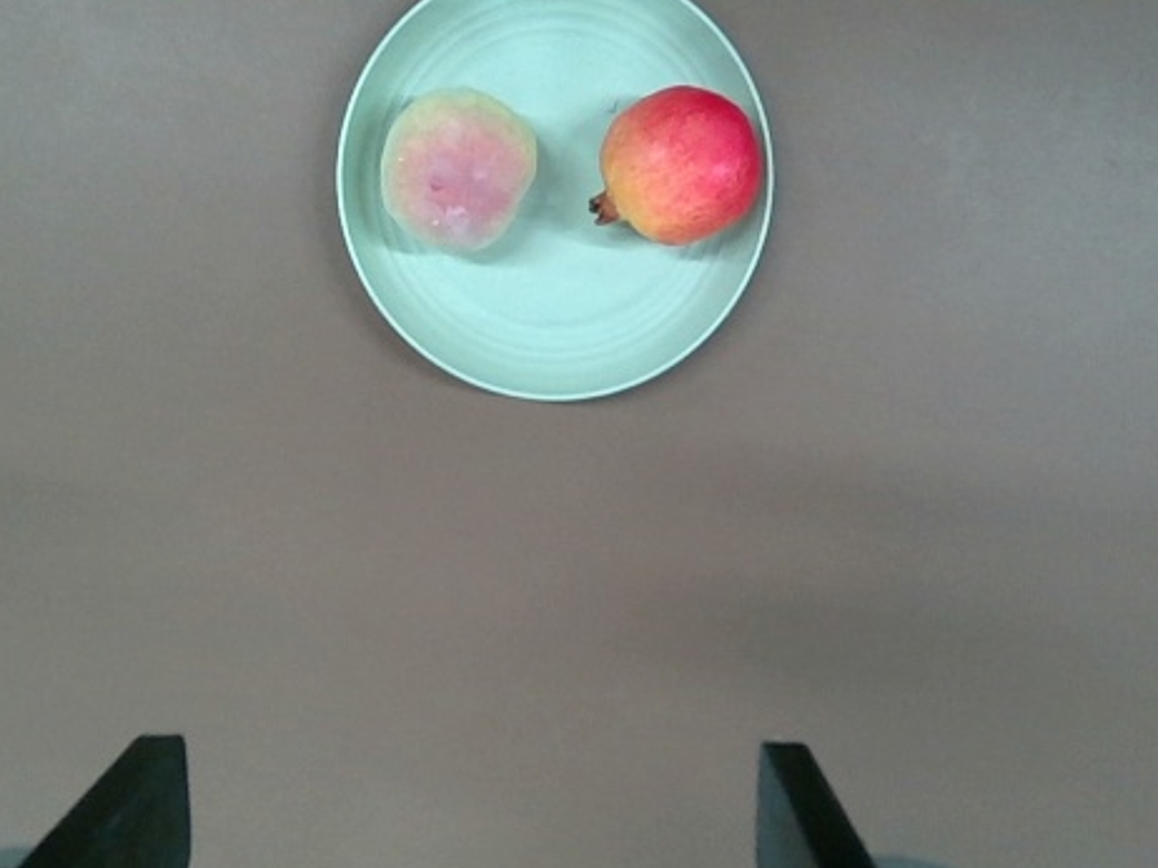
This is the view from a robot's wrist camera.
Q: What's the minimum gripper opening that fits around the red fruit at <680, 154>? [centimeters] Spell it out.
A: Eight centimetres.
Q: What distance separates the plate from the camera? [centimeters] Spell it out.
A: Fifty-four centimetres.
Q: Is the plate small enough across to fit a 10 centimetres opening?
A: No.
Q: Give me the range from the camera to the red fruit at <680, 154>. [centimeters] Spell it out.
A: Forty-five centimetres.
Q: Give an estimate of the distance between the plate at <570, 312> and the red fruit at <680, 154>. [centimeters] Spell it out.
A: Twelve centimetres.
